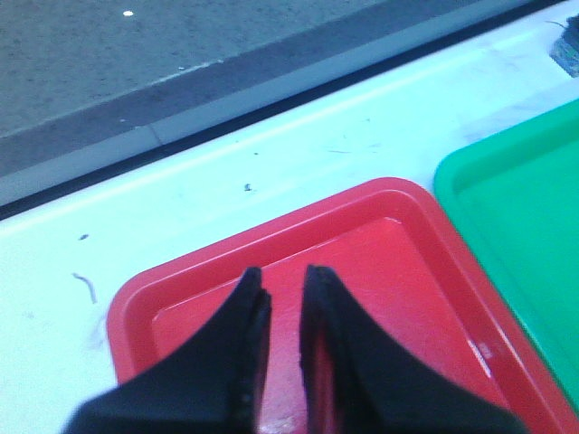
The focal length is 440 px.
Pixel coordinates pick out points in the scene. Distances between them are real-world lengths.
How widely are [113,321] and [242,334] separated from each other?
266 millimetres

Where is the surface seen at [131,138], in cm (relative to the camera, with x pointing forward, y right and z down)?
(38.0, -13.5, -5.0)

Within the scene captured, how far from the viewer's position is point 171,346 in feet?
1.091

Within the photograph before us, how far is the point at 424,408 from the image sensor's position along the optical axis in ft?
0.201

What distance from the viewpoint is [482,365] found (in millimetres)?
310

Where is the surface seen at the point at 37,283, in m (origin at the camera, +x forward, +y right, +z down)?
(0.365, -0.206, 0.070)

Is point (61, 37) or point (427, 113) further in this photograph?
point (427, 113)

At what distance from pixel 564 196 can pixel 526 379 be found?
0.161m

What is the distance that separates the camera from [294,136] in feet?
1.353

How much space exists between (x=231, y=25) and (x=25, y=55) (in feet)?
0.530

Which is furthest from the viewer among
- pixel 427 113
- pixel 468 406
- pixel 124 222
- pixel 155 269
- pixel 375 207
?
pixel 427 113

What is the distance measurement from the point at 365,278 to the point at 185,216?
0.160m

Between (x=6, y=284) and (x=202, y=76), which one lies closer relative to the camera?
(x=202, y=76)

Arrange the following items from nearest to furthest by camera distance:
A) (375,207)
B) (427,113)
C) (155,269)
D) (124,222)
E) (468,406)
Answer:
(468,406)
(155,269)
(375,207)
(124,222)
(427,113)

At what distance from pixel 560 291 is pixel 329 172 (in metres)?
0.198

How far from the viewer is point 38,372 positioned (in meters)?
0.333

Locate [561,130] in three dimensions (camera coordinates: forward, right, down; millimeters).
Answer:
(367, 222, -54)

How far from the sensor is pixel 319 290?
0.335 ft

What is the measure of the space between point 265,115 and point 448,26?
196mm

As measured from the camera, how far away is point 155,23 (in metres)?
0.353

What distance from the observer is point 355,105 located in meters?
0.423

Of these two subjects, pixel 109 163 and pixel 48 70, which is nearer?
pixel 48 70

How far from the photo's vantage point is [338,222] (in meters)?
0.350
